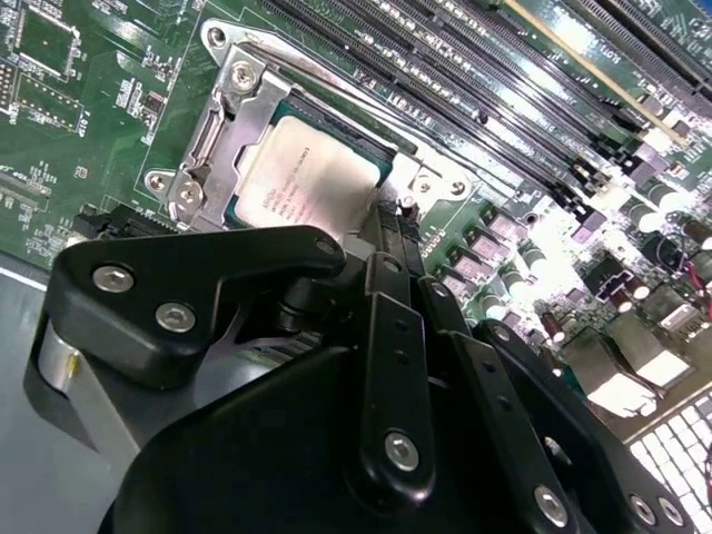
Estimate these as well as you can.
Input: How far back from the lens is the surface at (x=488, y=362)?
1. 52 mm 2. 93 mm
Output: 2
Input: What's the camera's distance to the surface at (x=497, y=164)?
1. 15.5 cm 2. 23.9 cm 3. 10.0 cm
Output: 1
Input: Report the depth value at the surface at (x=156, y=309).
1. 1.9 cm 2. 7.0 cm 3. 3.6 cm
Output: 2
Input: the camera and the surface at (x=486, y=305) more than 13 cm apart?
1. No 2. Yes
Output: 2
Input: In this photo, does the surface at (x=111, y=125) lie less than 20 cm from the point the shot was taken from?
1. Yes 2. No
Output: 1
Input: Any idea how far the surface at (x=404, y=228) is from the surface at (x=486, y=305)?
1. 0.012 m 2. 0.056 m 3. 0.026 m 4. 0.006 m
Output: 2
